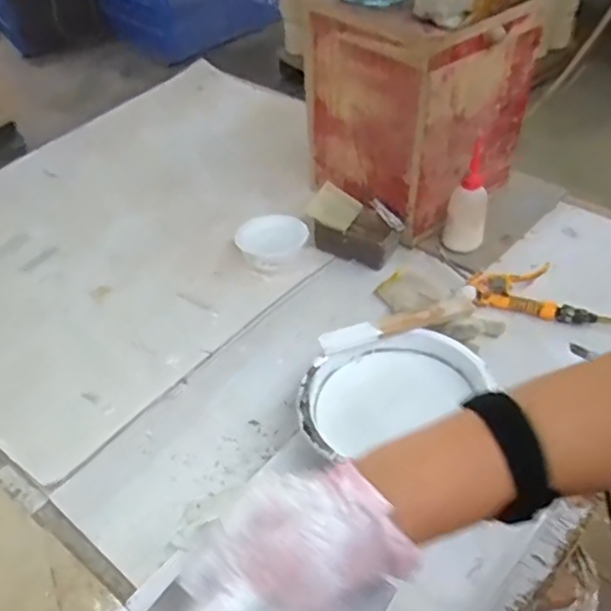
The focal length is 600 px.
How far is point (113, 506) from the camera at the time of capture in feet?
2.300

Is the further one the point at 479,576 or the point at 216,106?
the point at 216,106

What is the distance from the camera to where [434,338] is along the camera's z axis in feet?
2.410

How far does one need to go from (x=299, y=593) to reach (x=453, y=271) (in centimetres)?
75.6

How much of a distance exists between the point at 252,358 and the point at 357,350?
17.3cm

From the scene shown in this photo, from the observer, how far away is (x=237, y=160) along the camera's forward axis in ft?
4.256

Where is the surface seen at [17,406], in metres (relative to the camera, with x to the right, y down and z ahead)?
(-0.392, 0.141, 0.817)

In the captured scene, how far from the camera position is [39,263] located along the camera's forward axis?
1.079m

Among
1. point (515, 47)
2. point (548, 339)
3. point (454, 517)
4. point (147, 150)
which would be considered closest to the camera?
point (454, 517)

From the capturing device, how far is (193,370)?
0.839 m

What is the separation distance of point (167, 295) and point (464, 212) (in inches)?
18.69

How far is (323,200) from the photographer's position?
99.9 cm

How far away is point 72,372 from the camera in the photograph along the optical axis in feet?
2.790

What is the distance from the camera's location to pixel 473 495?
296 millimetres

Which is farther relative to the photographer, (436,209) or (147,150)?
(147,150)

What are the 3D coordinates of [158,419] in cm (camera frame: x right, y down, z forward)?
(-19.4, 15.5, 78.8)

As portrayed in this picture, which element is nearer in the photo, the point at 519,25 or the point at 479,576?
the point at 479,576

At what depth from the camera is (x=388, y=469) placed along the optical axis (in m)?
0.314

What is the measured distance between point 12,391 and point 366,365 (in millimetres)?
495

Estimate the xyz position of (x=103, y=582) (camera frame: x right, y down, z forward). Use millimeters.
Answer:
(-225, 307, 627)

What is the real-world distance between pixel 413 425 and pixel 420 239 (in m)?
0.353

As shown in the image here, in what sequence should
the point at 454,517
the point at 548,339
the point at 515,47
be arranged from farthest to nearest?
the point at 515,47
the point at 548,339
the point at 454,517

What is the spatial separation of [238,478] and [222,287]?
0.345 meters
